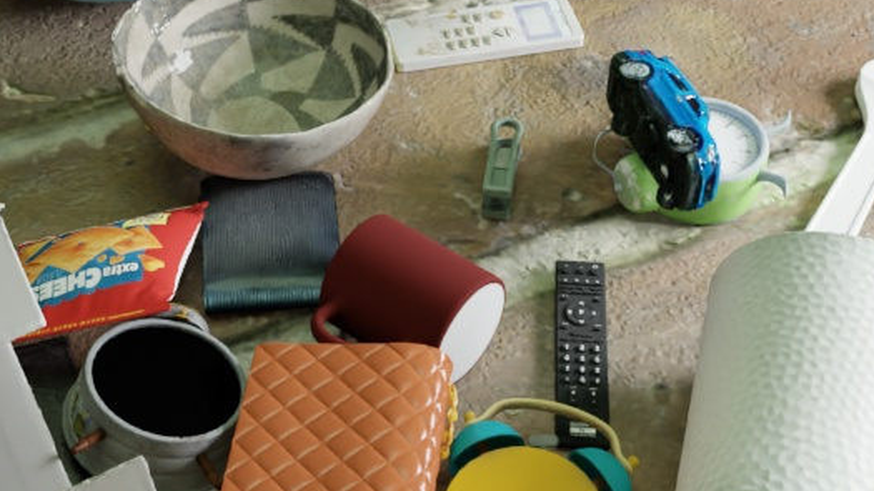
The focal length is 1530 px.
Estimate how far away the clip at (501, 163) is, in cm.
99.7
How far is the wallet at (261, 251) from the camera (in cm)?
96.5
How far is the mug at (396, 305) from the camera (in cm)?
87.9
